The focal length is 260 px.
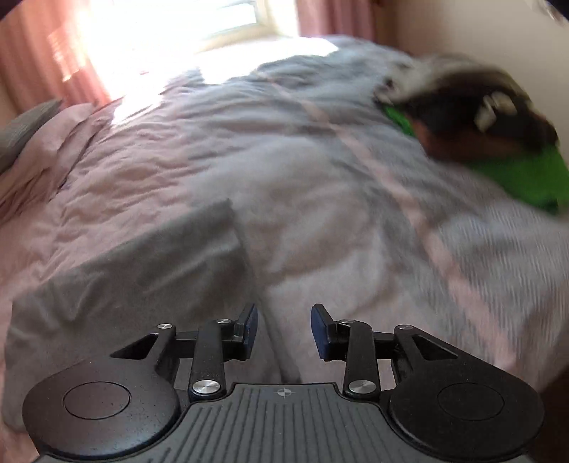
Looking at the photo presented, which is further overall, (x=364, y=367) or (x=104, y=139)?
(x=104, y=139)

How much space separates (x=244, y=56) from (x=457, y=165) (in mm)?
1067

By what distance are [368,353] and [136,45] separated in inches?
100.80

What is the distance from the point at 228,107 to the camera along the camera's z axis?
0.594m

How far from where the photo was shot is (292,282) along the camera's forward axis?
0.877 feet

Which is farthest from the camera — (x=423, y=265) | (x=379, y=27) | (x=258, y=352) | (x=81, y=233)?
(x=379, y=27)

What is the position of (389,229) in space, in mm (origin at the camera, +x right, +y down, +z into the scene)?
(117, -20, 288)

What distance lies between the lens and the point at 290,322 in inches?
9.40

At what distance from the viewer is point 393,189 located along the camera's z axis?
323 millimetres

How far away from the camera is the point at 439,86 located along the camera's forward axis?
1.071 ft

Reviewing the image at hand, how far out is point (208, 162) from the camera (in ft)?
1.483

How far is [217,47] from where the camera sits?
200.1cm

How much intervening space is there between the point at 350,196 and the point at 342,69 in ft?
1.954

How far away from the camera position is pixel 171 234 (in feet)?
0.984

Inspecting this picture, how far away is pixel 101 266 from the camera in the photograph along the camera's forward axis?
0.953 ft

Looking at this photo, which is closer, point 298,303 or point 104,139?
point 298,303

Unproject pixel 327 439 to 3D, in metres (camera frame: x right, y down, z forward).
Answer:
(0.008, 0.038, 0.042)

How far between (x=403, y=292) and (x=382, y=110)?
1.358 ft

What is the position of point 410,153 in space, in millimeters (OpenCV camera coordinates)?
(192, -144, 364)

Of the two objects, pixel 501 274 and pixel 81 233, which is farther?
pixel 81 233

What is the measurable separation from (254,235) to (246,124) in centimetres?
32.5

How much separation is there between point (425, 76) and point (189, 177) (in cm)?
47.8

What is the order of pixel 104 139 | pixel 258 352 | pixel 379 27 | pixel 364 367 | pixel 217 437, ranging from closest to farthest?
pixel 217 437 → pixel 364 367 → pixel 258 352 → pixel 104 139 → pixel 379 27
